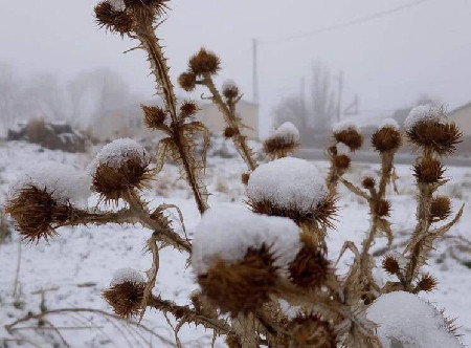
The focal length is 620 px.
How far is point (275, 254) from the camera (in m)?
0.312
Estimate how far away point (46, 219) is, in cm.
42.0
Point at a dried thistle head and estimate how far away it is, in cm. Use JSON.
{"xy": [241, 282], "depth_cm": 28.9}
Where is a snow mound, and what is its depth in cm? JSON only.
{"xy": [242, 236], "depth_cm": 31.0}
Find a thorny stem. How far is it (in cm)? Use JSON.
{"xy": [170, 103], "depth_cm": 49.9}
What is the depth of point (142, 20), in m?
0.467
